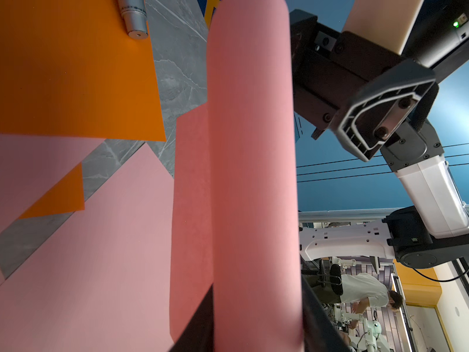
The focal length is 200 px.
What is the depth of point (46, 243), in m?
0.18
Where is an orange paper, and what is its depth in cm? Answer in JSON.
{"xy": [70, 74], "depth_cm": 20.9}
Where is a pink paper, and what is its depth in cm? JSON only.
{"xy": [84, 298], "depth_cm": 19.9}
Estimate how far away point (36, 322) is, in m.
0.17
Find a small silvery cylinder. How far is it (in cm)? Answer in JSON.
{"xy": [139, 28], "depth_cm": 26.7}
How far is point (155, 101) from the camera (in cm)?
30.5
